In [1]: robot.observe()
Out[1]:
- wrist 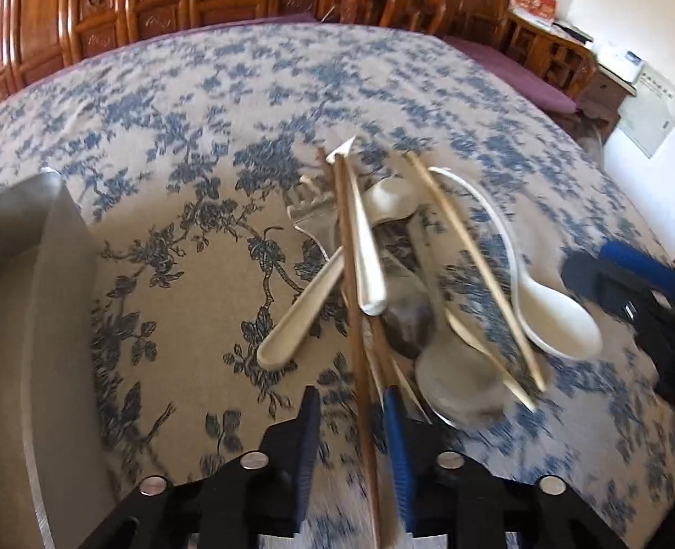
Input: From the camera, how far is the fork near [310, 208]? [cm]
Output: The camera is 19.6cm from the fork near [310, 208].
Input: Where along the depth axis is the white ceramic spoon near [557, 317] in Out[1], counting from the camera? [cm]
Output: Looks like 16.8cm.
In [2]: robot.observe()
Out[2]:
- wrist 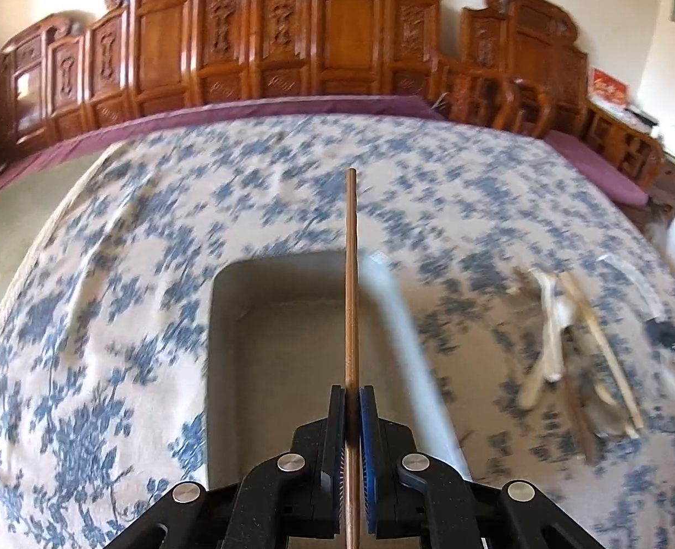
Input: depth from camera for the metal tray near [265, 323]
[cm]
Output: The metal tray near [265, 323] sits about 25.6cm away.
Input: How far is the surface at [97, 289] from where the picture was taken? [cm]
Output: 27.9cm from the camera.
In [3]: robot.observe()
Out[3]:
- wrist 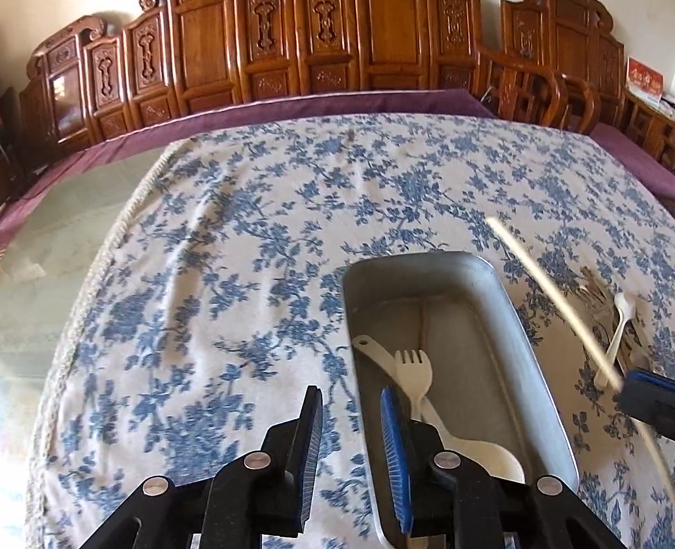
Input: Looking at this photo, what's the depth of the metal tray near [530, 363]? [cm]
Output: It's 19.4cm away.
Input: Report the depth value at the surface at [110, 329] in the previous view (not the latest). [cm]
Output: Looks like 24.6cm.
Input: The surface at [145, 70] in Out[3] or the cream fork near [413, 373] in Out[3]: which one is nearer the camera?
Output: The cream fork near [413, 373] in Out[3] is nearer the lens.
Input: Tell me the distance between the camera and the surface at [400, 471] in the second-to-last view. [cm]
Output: The surface at [400, 471] in the second-to-last view sits about 7.0cm away.
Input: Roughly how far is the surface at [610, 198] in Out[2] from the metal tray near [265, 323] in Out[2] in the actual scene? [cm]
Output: Estimated: 117.2cm.
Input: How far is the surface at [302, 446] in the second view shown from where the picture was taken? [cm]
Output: Somewhere near 8.6cm.
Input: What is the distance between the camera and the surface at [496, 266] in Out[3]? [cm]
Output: 32.3cm or so.
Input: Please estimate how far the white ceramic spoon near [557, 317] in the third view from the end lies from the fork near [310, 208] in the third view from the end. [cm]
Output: Estimated: 16.0cm.
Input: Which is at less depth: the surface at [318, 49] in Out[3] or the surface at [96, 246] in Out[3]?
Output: The surface at [96, 246] in Out[3].
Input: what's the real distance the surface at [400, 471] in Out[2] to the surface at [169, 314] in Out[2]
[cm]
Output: Close to 24.9cm.
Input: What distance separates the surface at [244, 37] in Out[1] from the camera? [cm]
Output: About 42.8cm.
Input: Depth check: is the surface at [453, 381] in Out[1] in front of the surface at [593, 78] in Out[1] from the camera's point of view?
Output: Yes
